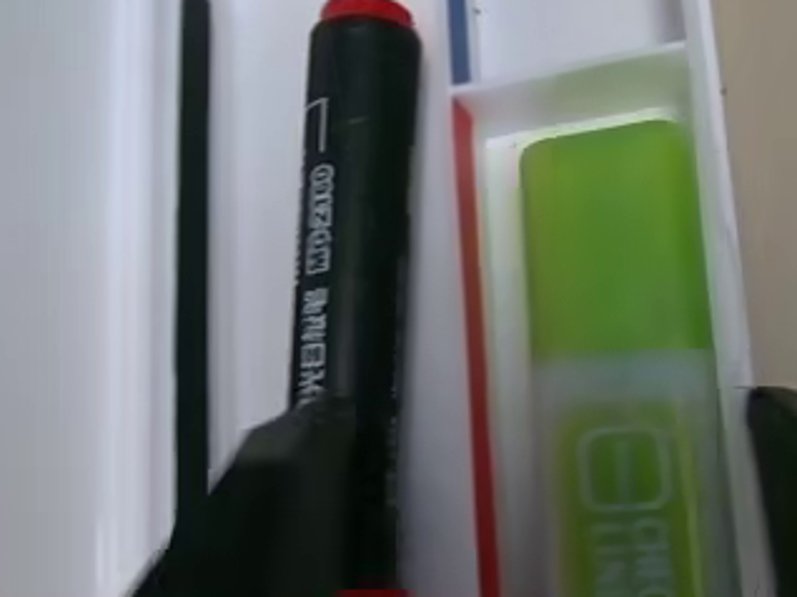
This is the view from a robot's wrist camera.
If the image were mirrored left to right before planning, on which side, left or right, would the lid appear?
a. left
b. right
a
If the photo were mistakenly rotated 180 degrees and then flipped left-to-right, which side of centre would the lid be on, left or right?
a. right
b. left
a
